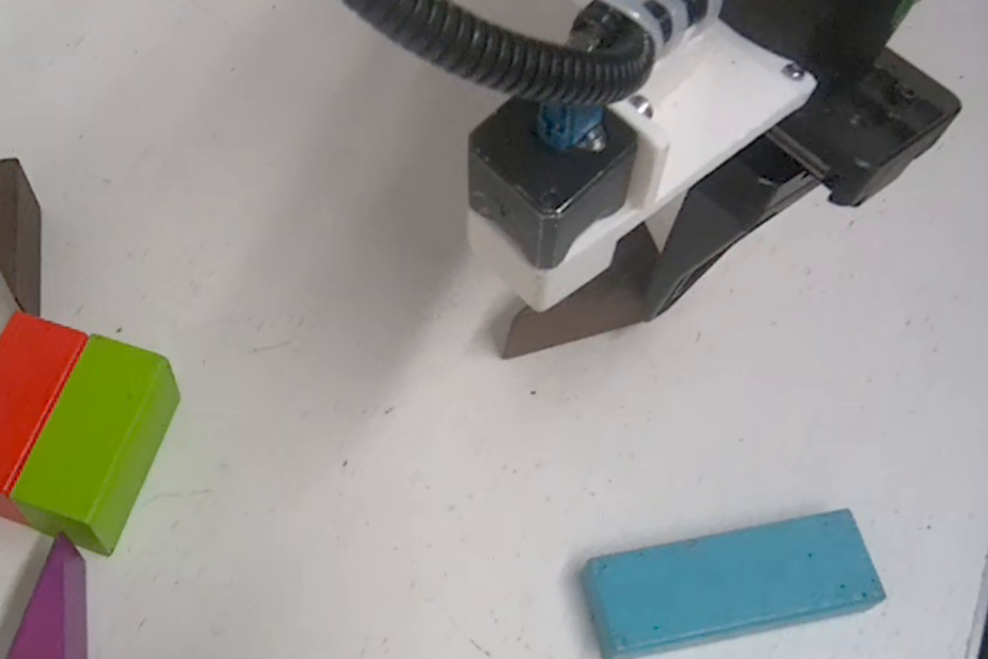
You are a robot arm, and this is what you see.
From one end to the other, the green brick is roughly 63 millimetres.
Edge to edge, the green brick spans 35 millimetres.
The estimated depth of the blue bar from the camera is 308 millimetres.
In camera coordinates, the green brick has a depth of 313 millimetres.
